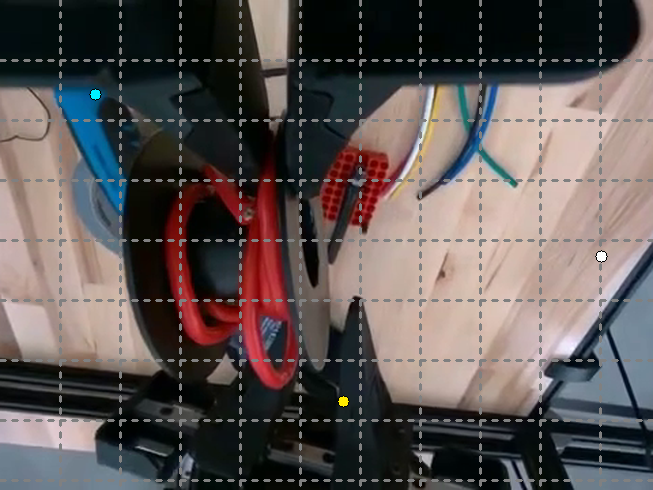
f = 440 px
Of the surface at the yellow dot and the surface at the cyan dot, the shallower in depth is the surface at the yellow dot.
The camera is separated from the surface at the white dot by 41.6 cm.
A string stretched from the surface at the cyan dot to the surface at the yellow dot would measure 19.7 cm.
